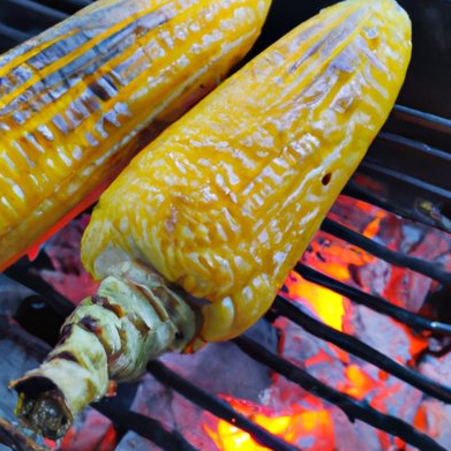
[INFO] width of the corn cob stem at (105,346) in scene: 3.4 cm.
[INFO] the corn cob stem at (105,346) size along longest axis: 7.6 cm.
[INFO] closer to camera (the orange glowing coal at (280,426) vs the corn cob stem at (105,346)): The corn cob stem.
